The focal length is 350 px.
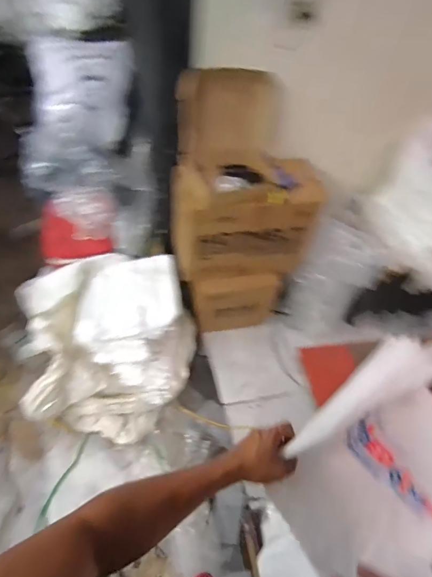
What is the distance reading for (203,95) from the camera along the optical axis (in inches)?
47.75

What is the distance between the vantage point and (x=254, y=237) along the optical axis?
147.9 centimetres

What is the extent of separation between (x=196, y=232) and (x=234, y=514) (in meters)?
1.11

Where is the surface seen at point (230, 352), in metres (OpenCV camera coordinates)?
(0.063, 0.302, 1.560)

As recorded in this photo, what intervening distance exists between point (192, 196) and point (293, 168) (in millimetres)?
386

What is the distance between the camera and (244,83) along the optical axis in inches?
49.95

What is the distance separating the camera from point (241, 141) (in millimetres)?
1351

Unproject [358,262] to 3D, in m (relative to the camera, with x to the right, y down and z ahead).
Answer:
(0.625, -0.097, 1.632)

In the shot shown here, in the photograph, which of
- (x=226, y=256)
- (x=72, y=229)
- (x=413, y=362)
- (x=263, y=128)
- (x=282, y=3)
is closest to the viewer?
(x=413, y=362)

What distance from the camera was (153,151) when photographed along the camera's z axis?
5.305ft

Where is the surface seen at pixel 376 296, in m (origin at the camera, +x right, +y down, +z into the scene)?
(0.750, 0.056, 1.713)

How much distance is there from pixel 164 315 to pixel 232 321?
15.70 inches

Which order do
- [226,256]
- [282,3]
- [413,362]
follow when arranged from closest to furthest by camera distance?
[413,362]
[282,3]
[226,256]

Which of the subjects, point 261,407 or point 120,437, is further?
point 261,407

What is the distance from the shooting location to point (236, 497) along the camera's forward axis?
1.26m

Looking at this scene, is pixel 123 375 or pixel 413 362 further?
pixel 123 375

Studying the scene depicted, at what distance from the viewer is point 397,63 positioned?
1.65 metres

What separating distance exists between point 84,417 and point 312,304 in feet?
3.95

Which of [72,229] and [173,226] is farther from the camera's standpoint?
[72,229]

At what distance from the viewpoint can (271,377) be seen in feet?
5.37

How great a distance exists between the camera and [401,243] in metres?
1.61

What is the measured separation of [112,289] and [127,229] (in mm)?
344

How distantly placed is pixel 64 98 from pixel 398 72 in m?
1.61
